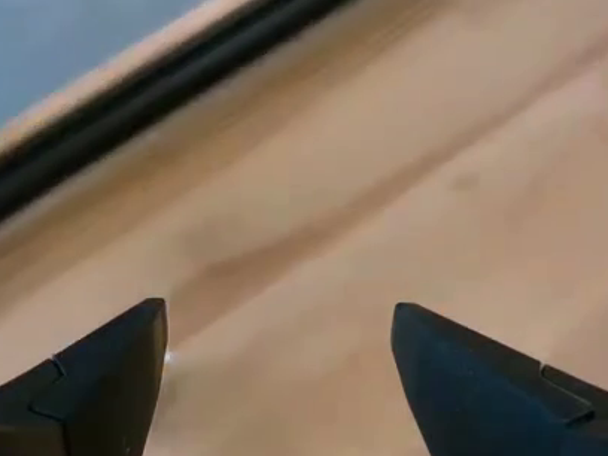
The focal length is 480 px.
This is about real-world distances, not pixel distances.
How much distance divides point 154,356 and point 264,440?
0.12m

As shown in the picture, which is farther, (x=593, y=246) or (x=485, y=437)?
(x=593, y=246)

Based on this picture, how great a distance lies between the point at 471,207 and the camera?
0.744 ft

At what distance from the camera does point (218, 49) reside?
0.752 ft

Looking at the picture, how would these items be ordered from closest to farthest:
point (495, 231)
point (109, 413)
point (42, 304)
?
point (109, 413)
point (42, 304)
point (495, 231)

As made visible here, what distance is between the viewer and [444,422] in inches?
3.52

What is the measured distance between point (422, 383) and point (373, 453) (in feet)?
0.39

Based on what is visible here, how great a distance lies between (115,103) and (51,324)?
105mm

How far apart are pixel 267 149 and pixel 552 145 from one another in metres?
0.13

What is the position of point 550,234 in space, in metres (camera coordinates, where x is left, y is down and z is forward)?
(-0.107, 0.003, 0.225)

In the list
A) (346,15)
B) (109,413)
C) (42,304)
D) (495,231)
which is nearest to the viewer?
(109,413)

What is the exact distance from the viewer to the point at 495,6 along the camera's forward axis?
0.26m

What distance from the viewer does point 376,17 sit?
251 millimetres

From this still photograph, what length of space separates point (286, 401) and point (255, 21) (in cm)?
17.6

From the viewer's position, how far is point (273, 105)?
23.6 centimetres

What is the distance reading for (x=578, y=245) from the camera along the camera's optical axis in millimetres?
225

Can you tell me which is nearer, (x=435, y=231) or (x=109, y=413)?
(x=109, y=413)

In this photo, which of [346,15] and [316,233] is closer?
[316,233]

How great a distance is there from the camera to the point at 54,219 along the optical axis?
0.21 meters

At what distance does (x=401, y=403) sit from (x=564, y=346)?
2.83 inches

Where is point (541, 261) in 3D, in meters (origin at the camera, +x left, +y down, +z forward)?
(-0.102, 0.015, 0.222)

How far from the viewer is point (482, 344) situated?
0.09 m

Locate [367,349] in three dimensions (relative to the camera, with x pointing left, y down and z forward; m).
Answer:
(-0.026, 0.052, 0.208)
